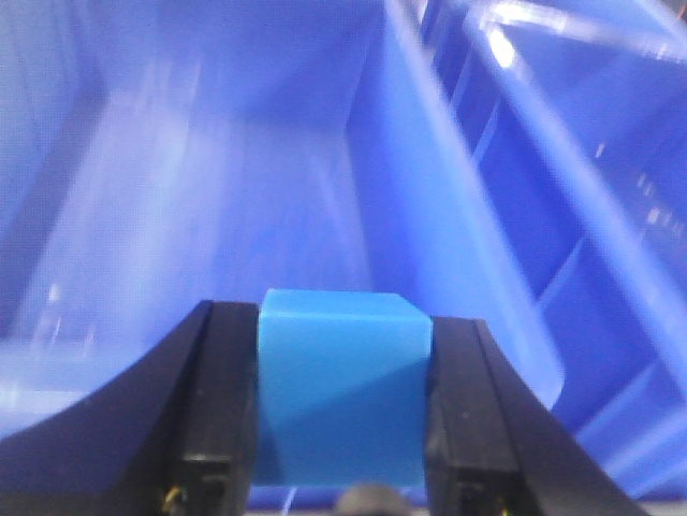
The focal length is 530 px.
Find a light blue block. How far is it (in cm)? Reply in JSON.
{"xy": [345, 355], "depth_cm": 9.9}
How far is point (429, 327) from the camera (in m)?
0.10
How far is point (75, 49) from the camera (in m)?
0.56
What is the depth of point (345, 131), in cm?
65.1
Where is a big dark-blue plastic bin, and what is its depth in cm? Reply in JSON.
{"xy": [218, 149], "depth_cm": 58.1}
